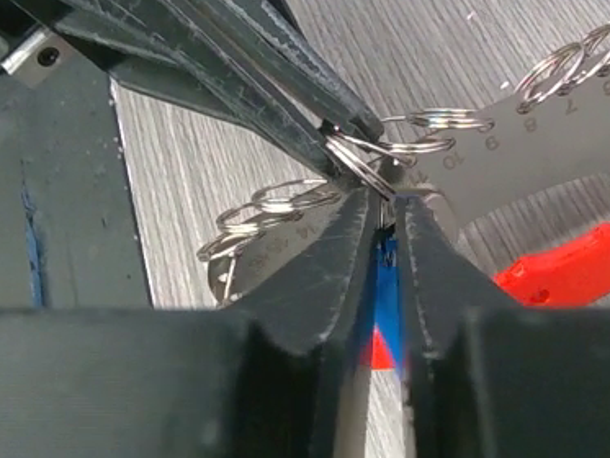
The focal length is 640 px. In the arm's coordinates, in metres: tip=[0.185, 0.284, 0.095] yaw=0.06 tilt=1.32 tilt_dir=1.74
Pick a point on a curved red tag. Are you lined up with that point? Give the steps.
Curved red tag: at (604, 252)
Where the gripper would land if it went straight down: (383, 212)
Gap right in the picture ≈ 0.044 m
Gap up in the picture ≈ -0.001 m
Picture right, in the arm's axes = (cos(yaw), sin(yaw)) = (cos(0.06), sin(0.06)) = (0.998, 0.060)
Picture up, in the arm's axes = (-sin(yaw), cos(yaw)) = (-0.060, 0.998)
Move = gap right * picture right + gap up * picture up = 0.044 * (0.998, 0.060) + (-0.001) * (-0.060, 0.998) = (0.044, 0.002) m
New position = tip + move = (0.185, 0.284) + (0.044, 0.002) = (0.229, 0.286) m
Distance to move = sqrt(0.044^2 + 0.002^2) = 0.044 m
Lined up (within 0.02 m)? 0.044 >= 0.02, so no
